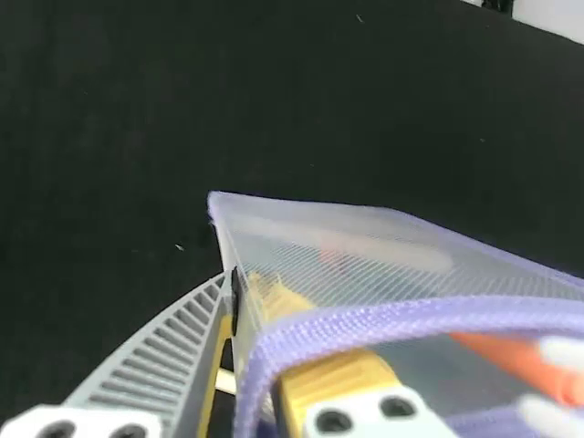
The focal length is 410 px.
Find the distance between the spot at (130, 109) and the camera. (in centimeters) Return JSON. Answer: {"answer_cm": 30.8}
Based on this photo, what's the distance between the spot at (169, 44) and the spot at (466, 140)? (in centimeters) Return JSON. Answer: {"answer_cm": 25.6}
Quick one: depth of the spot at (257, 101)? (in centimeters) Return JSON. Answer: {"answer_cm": 32.7}
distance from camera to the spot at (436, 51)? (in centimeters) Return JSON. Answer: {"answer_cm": 36.0}
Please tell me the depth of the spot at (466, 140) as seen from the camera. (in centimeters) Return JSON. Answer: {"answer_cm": 35.3}
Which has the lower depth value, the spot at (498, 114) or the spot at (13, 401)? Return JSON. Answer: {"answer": "spot at (13, 401)"}
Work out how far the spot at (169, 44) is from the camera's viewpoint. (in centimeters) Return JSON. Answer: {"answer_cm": 32.3}
